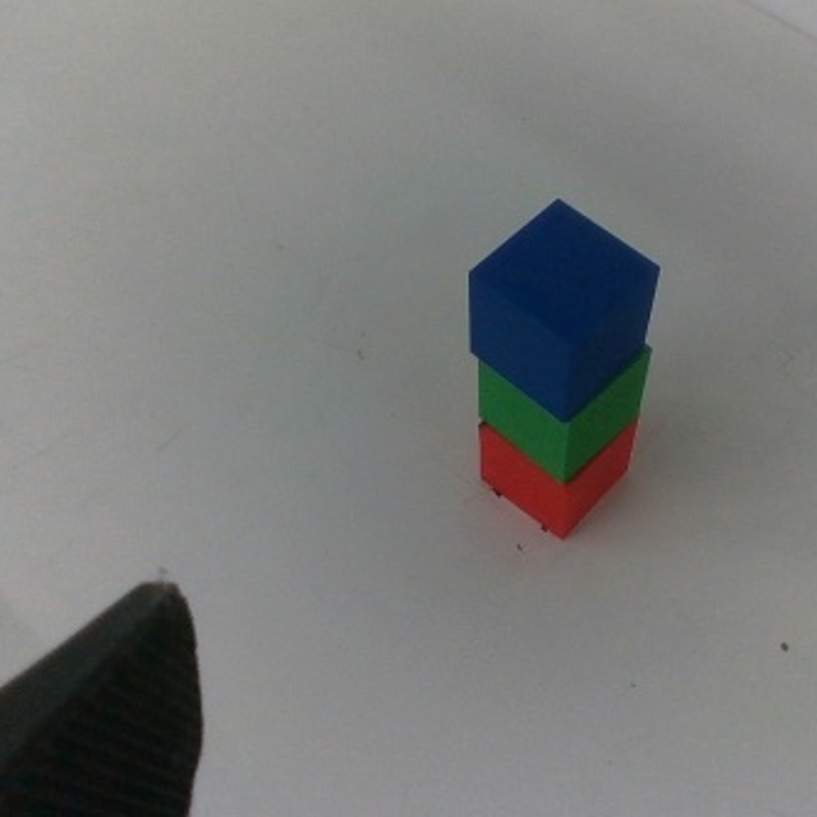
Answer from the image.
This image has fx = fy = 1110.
Question: Report the distance the green cube at pixel column 560, row 445 lies ahead of the fingertips along the gripper's heading.
(1) 12 inches
(2) 18 inches
Answer: 1

Question: does the blue cube at pixel column 565, row 280 fall within 20 inches of gripper tips
(1) Yes
(2) No
Answer: 1

Question: How far to the side of the end effector does the green cube at pixel column 560, row 445 lie?
(1) 1 inch left
(2) 1 inch right
Answer: 2

